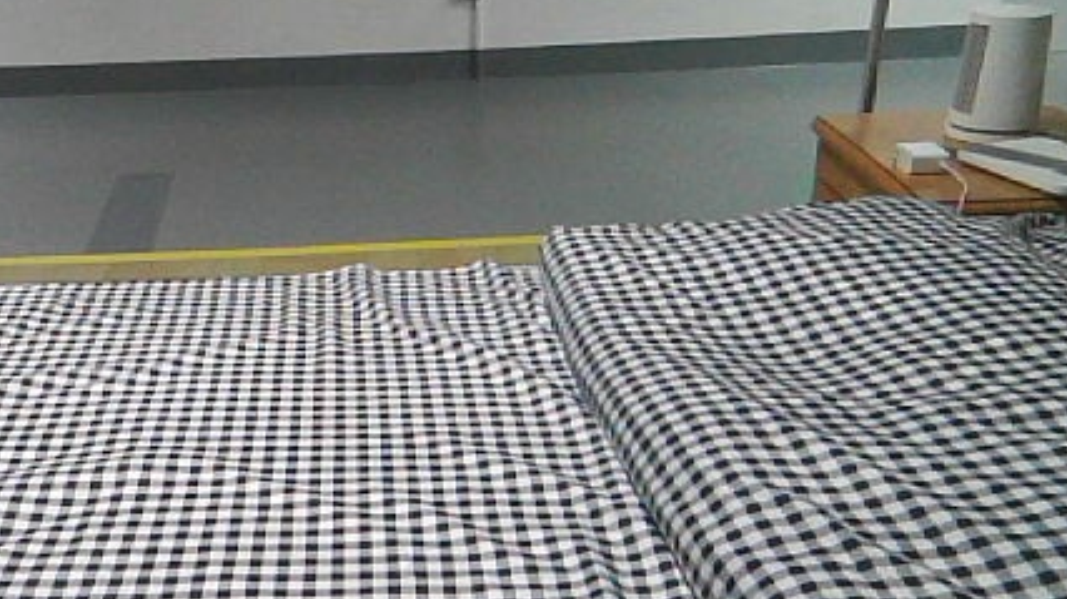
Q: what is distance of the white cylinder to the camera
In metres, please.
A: ~1.79 meters
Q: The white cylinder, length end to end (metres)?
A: ~0.18 meters
